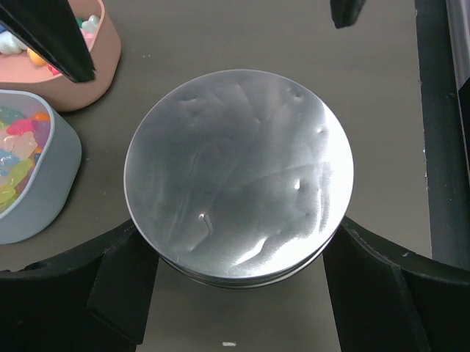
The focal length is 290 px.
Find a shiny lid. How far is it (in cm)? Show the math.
Pixel: (239, 170)
Endpoints: (125, 186), (353, 167)
Span in pixels = √((353 − 125)² + (186 − 167)²) = 229 px
True span ≈ 8.1 cm
Depth = focal length × true span ÷ span in pixels = 290 × 8.1 ÷ 229 = 10.3 cm
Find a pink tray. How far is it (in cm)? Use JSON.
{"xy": [20, 75], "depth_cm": 25.9}
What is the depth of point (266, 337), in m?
0.17
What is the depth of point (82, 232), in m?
0.20
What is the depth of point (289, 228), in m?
0.09
